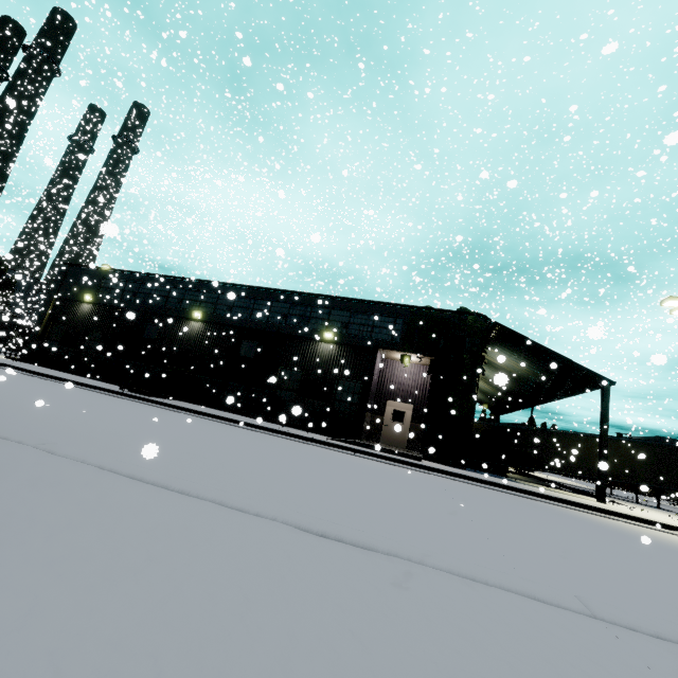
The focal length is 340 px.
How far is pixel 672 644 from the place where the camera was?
7.88 feet

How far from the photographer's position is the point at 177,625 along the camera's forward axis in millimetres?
1482

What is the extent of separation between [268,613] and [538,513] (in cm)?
1024

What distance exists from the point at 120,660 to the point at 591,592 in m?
4.90

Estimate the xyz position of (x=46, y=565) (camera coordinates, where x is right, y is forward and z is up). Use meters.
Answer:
(-1.47, 1.71, -1.14)

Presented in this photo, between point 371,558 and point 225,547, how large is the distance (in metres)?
1.15

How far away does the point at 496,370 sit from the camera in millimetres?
24188

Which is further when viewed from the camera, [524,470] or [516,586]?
[524,470]

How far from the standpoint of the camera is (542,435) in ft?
75.4

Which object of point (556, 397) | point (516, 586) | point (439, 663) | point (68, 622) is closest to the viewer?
point (68, 622)

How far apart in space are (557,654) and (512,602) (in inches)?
23.2

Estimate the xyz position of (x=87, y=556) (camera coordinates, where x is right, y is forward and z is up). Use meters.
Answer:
(-1.37, 1.84, -1.18)

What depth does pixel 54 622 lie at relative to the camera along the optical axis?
1340 mm

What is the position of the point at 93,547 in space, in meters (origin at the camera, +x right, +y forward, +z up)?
(-1.42, 1.96, -1.20)

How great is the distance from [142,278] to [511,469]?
40.5m

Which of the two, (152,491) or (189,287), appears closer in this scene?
(152,491)

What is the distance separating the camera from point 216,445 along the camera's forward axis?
8.52 metres

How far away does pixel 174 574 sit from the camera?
73.2 inches

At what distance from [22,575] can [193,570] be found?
2.52ft

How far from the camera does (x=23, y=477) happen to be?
2.77 meters

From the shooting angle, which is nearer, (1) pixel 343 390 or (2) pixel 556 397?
(1) pixel 343 390

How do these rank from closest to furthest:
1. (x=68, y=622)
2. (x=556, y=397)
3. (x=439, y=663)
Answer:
(x=68, y=622) < (x=439, y=663) < (x=556, y=397)

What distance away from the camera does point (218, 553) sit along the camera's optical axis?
2.21 meters
